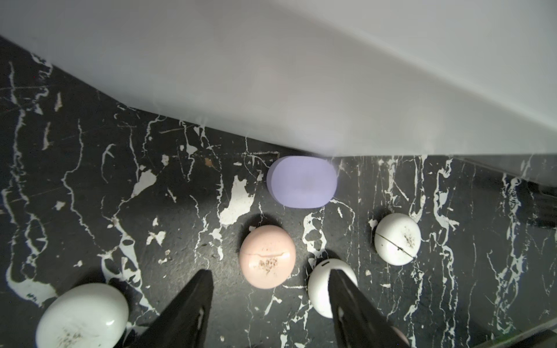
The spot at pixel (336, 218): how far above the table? Measured up from the table, the spot at pixel (336, 218) is at 0.000 m.
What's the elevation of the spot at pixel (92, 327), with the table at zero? Measured up from the table, the spot at pixel (92, 327) is at 0.021 m.
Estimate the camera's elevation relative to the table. The lens's height over the table is 0.172 m.
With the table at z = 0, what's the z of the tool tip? The tool tip's height over the table is 0.083 m.
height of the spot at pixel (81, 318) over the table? Measured up from the table, the spot at pixel (81, 318) is at 0.020 m.
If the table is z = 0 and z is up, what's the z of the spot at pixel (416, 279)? Measured up from the table, the spot at pixel (416, 279) is at 0.000 m.
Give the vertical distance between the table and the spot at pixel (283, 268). The spot at pixel (283, 268) is 0.021 m above the table.
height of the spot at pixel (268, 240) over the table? Relative to the table, the height of the spot at pixel (268, 240) is 0.020 m.
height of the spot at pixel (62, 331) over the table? The spot at pixel (62, 331) is 0.020 m above the table.
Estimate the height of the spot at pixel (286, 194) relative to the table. Measured up from the table, the spot at pixel (286, 194) is at 0.026 m.
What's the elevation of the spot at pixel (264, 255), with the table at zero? The spot at pixel (264, 255) is 0.022 m above the table.
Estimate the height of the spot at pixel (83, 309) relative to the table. Measured up from the table, the spot at pixel (83, 309) is at 0.019 m.
